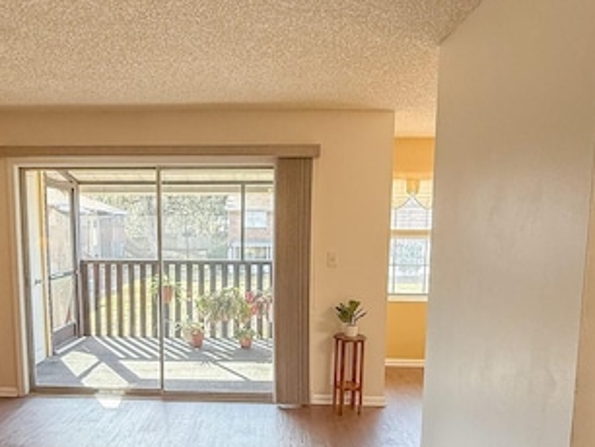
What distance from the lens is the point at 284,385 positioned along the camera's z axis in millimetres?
4074

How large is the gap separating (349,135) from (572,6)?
8.72 feet

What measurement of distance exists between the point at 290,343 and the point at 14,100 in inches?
111

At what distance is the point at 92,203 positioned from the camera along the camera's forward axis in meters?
4.84

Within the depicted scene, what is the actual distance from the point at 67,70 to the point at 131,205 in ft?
5.72

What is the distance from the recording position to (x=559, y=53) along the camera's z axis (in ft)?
5.30

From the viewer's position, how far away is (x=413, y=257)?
5518 mm

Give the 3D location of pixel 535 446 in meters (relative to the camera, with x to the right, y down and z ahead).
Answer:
(0.72, 0.70, 1.55)

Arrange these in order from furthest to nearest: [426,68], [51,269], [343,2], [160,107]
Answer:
[51,269] > [160,107] > [426,68] > [343,2]

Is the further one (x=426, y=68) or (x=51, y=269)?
(x=51, y=269)

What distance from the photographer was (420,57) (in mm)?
2933

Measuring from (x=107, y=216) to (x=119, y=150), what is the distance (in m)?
0.99

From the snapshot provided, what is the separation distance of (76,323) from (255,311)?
6.67 feet

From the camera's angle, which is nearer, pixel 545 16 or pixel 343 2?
pixel 545 16

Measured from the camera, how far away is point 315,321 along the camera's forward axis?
13.7 feet

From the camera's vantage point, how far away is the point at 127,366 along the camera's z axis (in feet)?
15.4

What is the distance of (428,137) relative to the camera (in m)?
5.35

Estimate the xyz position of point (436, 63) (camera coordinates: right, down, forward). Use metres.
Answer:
(0.74, -0.86, 3.02)

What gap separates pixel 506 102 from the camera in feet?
6.37

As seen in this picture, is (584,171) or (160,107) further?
(160,107)

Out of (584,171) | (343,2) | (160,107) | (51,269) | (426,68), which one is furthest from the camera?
(51,269)

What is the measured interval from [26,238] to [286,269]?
2.33 metres

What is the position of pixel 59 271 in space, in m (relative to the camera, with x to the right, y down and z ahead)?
(-2.47, 0.51, 4.90)
